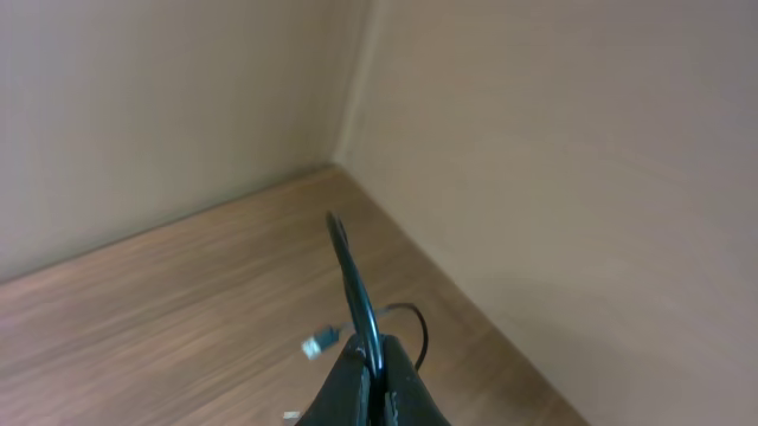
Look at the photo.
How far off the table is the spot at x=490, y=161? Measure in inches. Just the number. 7.8
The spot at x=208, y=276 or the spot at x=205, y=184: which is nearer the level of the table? spot at x=208, y=276
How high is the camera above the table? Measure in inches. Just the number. 18.7
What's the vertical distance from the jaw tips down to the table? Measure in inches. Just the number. 15.2
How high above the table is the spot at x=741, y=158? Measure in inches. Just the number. 14.0
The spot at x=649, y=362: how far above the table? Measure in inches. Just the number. 5.4
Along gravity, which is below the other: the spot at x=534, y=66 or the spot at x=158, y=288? spot at x=158, y=288
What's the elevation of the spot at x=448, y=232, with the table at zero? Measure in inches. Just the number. 2.5
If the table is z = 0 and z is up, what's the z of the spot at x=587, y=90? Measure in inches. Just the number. 13.2
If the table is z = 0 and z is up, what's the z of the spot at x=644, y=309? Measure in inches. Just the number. 7.2
